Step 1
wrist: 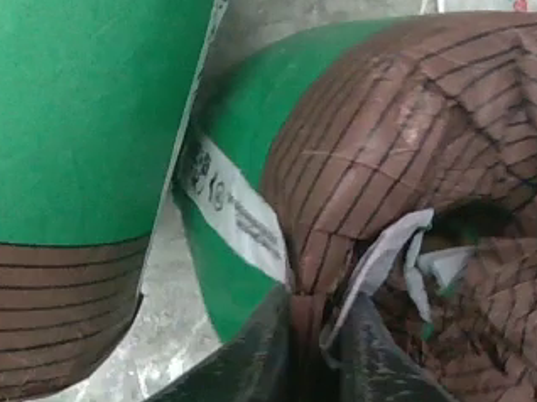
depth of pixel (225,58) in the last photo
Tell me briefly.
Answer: About 0.240m from the camera.
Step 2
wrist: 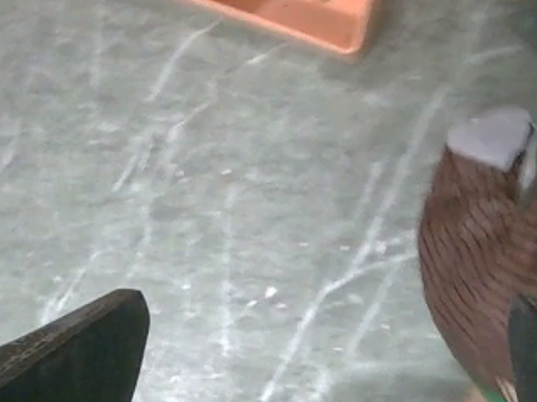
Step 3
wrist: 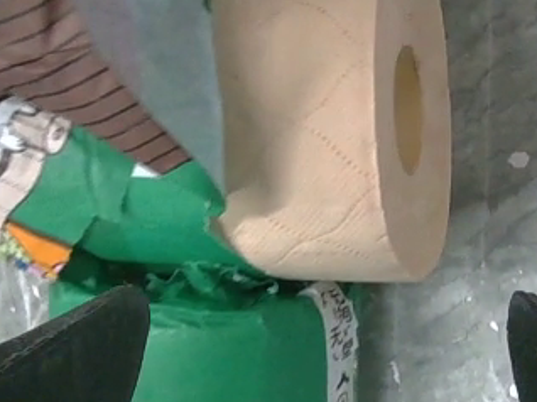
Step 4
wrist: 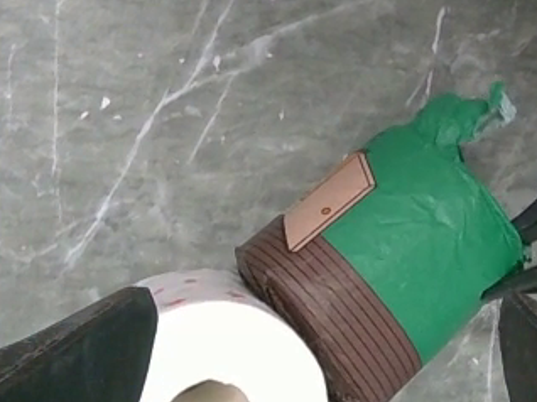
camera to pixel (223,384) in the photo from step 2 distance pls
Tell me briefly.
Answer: About 0.384m from the camera.
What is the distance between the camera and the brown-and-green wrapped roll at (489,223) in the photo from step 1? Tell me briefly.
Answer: 0.153m from the camera.
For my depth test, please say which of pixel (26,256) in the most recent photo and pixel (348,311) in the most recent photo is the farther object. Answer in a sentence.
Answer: Pixel (26,256) in the most recent photo, it's more distant.
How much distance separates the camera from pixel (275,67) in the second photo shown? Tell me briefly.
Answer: Looks like 0.366m.
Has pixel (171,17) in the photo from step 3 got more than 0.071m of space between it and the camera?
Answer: Yep.
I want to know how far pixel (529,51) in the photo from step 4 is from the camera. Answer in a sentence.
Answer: The depth is 0.440m.
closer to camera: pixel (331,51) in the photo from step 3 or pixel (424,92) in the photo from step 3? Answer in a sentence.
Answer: Pixel (331,51) in the photo from step 3 is closest.
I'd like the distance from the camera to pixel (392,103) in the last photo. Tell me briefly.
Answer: Maybe 0.420m.
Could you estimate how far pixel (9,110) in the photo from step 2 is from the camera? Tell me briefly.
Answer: Close to 0.399m.
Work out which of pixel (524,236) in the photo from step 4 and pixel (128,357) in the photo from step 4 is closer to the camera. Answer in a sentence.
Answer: The closer one is pixel (128,357) in the photo from step 4.
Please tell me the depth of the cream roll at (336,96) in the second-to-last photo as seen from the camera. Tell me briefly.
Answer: Depth: 0.169m.
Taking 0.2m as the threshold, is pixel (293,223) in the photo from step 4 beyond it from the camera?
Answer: Yep.
